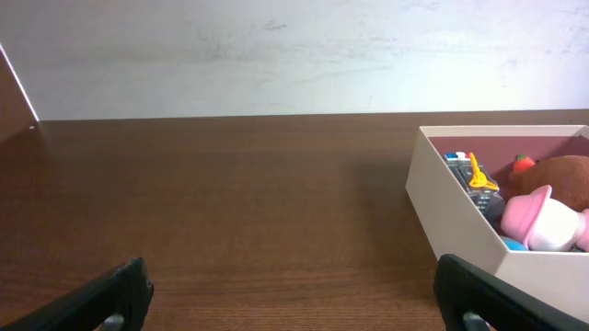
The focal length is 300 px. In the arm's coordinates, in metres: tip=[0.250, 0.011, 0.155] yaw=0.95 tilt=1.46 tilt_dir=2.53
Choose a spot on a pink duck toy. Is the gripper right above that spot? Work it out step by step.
Pink duck toy: at (540, 222)
Spot straight below the gripper: below the image
Offset right in the image ≈ 0.201 m
Offset up in the image ≈ 0.121 m
Image right, in the arm's axes = (cos(yaw), sin(yaw)) = (cos(0.95), sin(0.95)) = (0.582, 0.813)
Image up, in the arm's axes = (-sin(yaw), cos(yaw)) = (-0.813, 0.582)
Move = offset right · image right + offset up · image up = 0.201 · (0.582, 0.813) + 0.121 · (-0.813, 0.582) = (0.019, 0.234) m
Goal = tip + move = (0.250, 0.011) + (0.019, 0.234) = (0.269, 0.245) m
Length of the move = √(0.019² + 0.234²) = 0.235 m
Lined up (within 0.02 m)? 0.235 ≥ 0.02, so no
